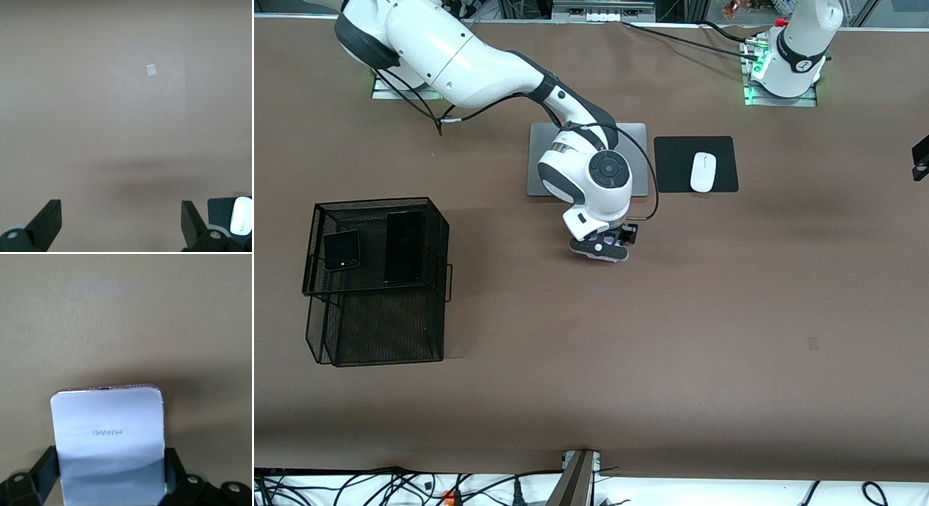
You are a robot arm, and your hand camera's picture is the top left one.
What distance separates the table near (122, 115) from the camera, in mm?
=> 583 millimeters.
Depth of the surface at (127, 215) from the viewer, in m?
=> 0.602 meters.
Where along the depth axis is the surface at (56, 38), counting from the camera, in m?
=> 0.590 meters.
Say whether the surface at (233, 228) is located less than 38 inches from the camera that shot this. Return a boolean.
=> True
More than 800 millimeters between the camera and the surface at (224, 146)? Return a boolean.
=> False
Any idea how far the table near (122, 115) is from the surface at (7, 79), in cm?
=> 36.1 centimeters.
